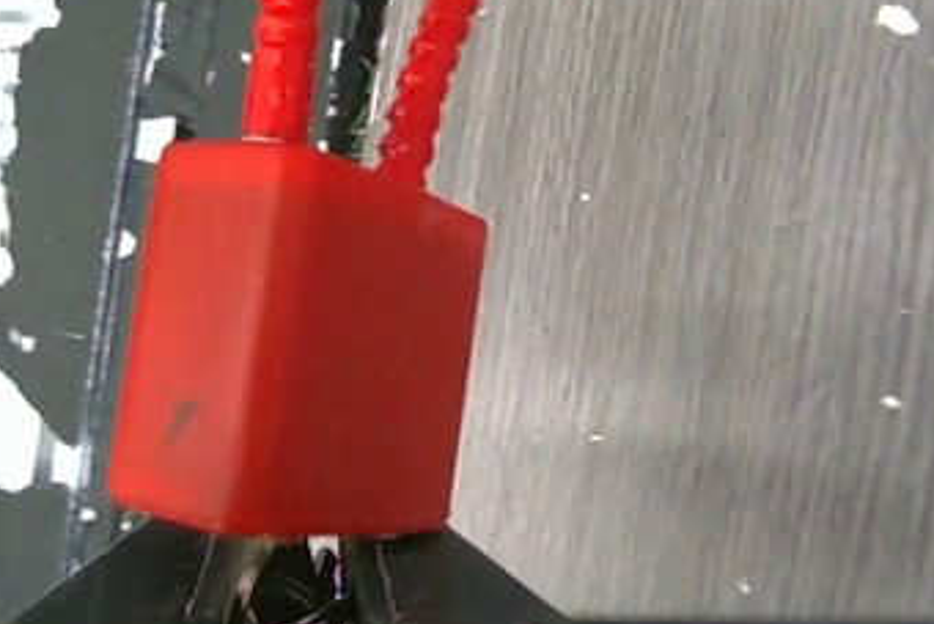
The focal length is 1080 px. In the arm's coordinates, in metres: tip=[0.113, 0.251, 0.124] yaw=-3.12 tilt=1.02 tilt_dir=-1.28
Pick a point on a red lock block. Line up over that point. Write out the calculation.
Red lock block: pixel (303, 342)
Where the gripper would land: (504, 439)
Error right in the image ≈ 0.028 m, ignoring height (the point only appears left of the landing spot because of the viewpoint)
Error up in the image ≈ 0.011 m
Image right, in the arm's axes = (cos(yaw), sin(yaw)) = (cos(-3.12), sin(-3.12)) = (-1.000, -0.022)
Image up, in the arm's axes = (-sin(yaw), cos(yaw)) = (0.022, -1.000)
Move = error right × image right + error up × image up = 0.028 × (-1.000, -0.022) + 0.011 × (0.022, -1.000) = (-0.028, -0.012) m
New position = tip + move = (0.113, 0.251) + (-0.028, -0.012) = (0.085, 0.239) m
Length of the move = √((-0.028)² + (-0.012)²) = 0.030 m
Lined up to begin with (within 0.02 m)? 0.030 ≥ 0.02, so no
